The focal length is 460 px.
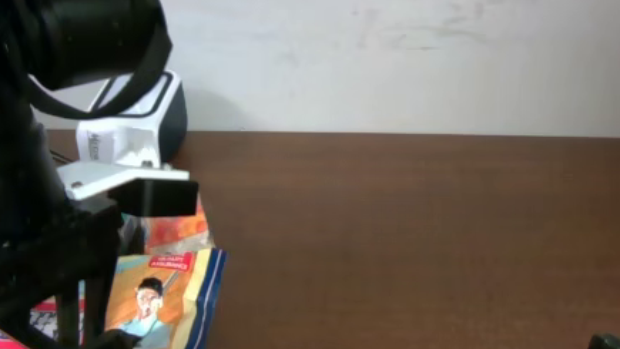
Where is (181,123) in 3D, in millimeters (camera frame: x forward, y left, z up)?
(594, 157, 63)

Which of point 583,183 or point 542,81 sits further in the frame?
point 542,81

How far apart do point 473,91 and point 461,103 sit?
2.2 cm

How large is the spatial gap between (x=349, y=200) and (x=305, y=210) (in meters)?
0.048

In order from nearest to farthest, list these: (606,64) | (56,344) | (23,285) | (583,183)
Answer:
(23,285) < (56,344) < (583,183) < (606,64)

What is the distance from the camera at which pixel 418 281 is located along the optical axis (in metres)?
0.362

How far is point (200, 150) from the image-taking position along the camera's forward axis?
1.962ft

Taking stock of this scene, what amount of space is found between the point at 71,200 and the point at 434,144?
1.458 ft

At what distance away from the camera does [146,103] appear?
537mm

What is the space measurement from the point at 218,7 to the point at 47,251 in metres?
0.427

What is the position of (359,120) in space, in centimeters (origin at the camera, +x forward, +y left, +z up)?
(62.9, -7.0, 7.3)

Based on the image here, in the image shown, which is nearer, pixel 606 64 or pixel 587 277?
pixel 587 277

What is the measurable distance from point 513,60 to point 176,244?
0.459 meters

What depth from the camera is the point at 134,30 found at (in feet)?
0.791

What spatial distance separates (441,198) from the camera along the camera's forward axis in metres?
0.472

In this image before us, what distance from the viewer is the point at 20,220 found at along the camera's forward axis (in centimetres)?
22.4

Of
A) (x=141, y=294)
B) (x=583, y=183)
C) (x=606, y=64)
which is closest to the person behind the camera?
(x=141, y=294)

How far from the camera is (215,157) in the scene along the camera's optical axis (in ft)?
1.901

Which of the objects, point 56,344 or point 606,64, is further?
point 606,64

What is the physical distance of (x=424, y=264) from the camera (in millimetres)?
380

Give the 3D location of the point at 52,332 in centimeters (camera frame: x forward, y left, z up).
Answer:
(27.1, 14.3, -8.9)

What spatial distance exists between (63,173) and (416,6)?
1.404 feet

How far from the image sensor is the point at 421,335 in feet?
1.028
